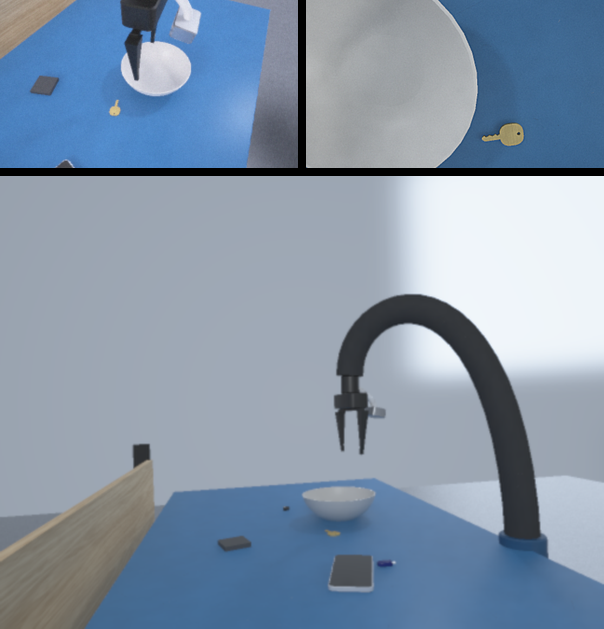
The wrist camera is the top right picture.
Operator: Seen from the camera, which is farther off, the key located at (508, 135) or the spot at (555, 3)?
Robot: the key located at (508, 135)
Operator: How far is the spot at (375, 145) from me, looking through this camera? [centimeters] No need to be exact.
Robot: ~27 cm
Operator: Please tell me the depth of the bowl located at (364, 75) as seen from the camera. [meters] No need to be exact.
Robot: ~0.28 m
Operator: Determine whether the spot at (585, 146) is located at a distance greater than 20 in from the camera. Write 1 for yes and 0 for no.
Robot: 0
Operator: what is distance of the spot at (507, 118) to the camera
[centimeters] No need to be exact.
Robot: ~28 cm
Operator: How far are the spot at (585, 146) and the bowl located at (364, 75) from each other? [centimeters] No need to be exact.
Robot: ~27 cm
